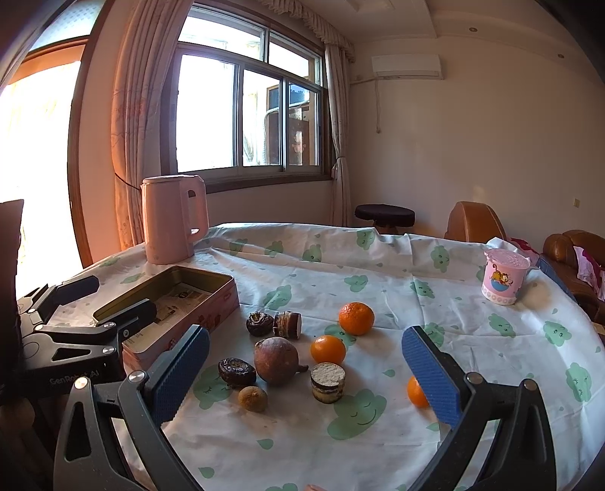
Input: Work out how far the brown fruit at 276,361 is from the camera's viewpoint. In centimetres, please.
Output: Roughly 19.8 cm
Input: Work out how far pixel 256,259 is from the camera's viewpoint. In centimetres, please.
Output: Roughly 50.8 cm
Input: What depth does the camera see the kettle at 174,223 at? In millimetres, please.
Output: Roughly 496 mm
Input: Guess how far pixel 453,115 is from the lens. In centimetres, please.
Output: Roughly 168.0 cm
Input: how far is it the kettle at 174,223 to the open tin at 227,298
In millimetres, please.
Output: Roughly 305 mm
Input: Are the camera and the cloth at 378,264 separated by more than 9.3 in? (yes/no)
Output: Yes
